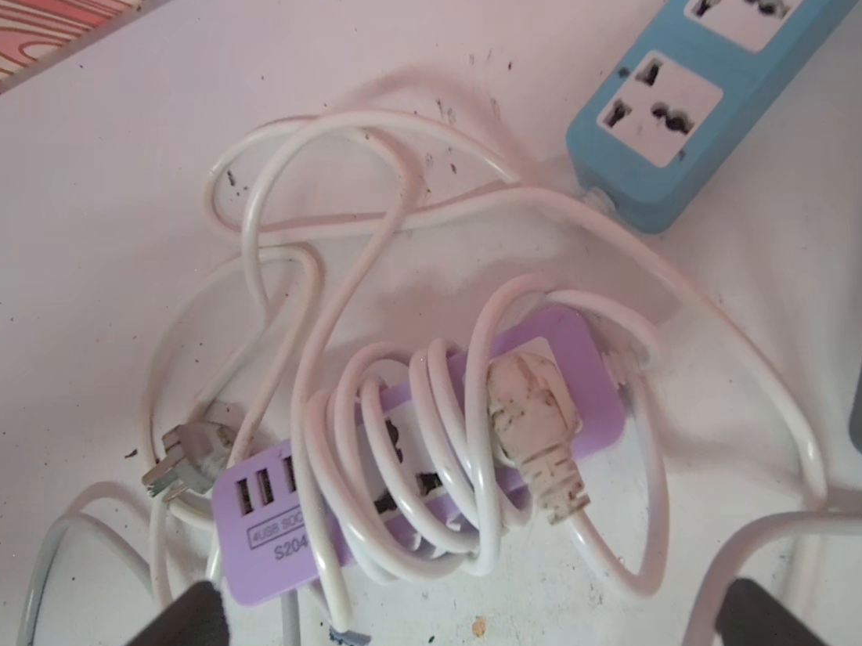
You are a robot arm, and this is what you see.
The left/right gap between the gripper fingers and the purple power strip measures nine centimetres left.
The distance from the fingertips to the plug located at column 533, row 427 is seven centimetres.
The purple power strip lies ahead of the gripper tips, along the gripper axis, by nine centimetres.
